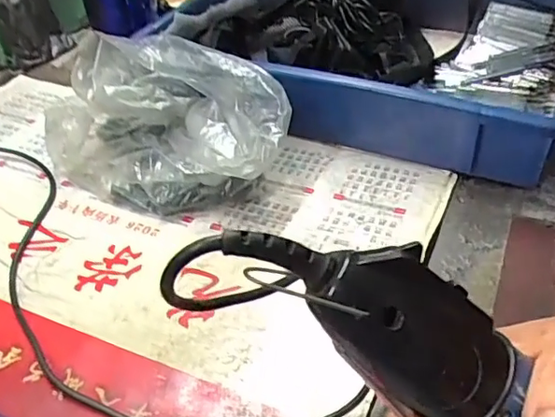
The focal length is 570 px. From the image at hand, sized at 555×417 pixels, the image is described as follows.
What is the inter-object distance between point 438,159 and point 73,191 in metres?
0.329

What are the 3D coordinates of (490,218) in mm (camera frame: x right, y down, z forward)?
(172, 8, 458)

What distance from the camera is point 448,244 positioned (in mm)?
439

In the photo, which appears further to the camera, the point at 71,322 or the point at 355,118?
the point at 355,118

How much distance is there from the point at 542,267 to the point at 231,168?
0.243 metres

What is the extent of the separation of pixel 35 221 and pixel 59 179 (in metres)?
0.058

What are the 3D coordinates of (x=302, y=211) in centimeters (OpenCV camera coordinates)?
(2.1, 0.3, 47.5)

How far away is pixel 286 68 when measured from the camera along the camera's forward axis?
1.657 feet

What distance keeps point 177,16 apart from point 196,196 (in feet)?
0.836

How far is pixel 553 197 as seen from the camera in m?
0.472

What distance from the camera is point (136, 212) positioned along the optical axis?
1.599 feet

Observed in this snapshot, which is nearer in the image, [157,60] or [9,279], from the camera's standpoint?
[9,279]

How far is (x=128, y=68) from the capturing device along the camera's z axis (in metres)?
0.545

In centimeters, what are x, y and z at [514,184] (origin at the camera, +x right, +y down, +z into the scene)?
(20.2, -2.0, 48.7)

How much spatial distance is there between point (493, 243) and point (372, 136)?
146 mm

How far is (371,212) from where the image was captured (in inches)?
18.54

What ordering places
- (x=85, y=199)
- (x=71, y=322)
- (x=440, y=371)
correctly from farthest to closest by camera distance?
(x=85, y=199) → (x=71, y=322) → (x=440, y=371)

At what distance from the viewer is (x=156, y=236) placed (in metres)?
0.469

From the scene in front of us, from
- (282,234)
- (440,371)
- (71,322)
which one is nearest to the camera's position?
(440,371)

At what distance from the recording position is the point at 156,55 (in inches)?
20.14

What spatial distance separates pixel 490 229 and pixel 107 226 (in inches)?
12.28

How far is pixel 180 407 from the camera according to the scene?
350mm

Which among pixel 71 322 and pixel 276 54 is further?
pixel 276 54
